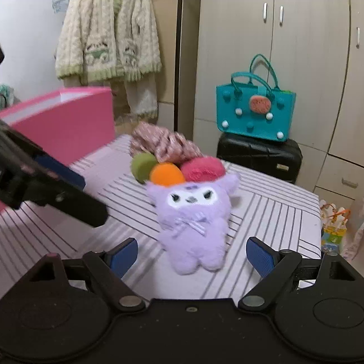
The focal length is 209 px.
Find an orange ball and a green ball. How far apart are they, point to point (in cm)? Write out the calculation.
Orange ball: at (167, 174), depth ≈ 24.0 cm
Green ball: at (142, 166), depth ≈ 26.3 cm
Offset in the image plane ≈ 3.7 cm
Depth offset = 26.3 - 24.0 = 2.3 cm
Total distance = √(offset in the image plane² + depth offset²) = √(3.7² + 2.3²) = 4.4 cm
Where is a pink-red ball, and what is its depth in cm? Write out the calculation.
Position in the image: (201, 168)
Edge pixels: (180, 171), (224, 167)
Size in the image = √((224 - 180)² + (171 - 167)²) = 44 px
Physical size ≈ 5.6 cm
Distance from the camera = focal length · physical size / size in the image = 209 · 5.6 / 44 = 26.6 cm
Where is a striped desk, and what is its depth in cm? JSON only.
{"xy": [265, 207], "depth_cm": 25.2}
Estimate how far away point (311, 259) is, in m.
0.091
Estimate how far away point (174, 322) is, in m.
0.052
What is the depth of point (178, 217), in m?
0.183
